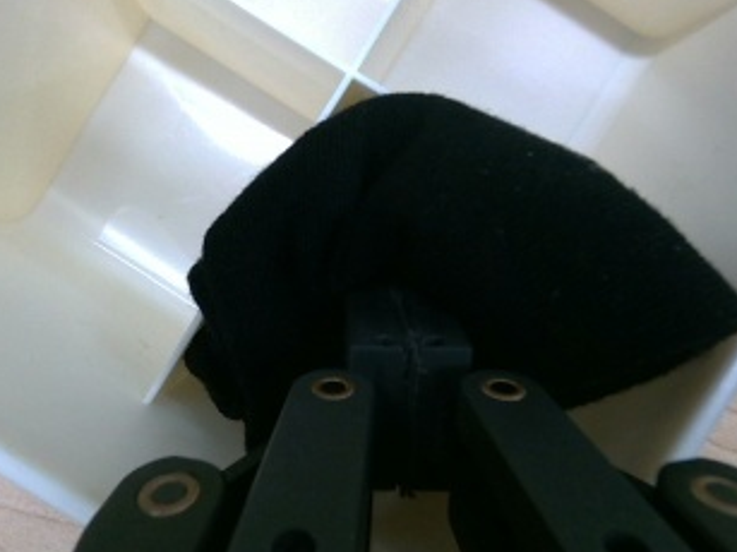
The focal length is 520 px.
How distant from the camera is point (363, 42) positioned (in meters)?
0.130

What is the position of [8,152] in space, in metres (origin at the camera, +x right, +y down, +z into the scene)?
(-0.075, -0.026, 0.103)

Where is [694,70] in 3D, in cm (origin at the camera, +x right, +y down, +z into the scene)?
(6.7, -4.2, 11.0)

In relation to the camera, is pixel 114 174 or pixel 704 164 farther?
pixel 114 174

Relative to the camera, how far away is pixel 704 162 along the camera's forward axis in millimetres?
88

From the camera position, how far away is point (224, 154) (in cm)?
12.9

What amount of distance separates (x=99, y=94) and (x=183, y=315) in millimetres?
58

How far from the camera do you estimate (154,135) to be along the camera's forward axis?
0.417 feet

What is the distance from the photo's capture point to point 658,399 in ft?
0.228

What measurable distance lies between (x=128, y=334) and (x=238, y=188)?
1.74 inches

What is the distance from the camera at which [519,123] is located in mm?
134

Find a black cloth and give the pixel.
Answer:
(469, 236)

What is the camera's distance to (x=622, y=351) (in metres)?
0.072

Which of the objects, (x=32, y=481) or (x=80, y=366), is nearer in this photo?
(x=32, y=481)

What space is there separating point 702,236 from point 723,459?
0.097 metres

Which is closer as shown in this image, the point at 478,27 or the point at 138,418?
the point at 138,418

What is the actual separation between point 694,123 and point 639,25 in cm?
4.9

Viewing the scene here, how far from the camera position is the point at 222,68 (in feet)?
0.417
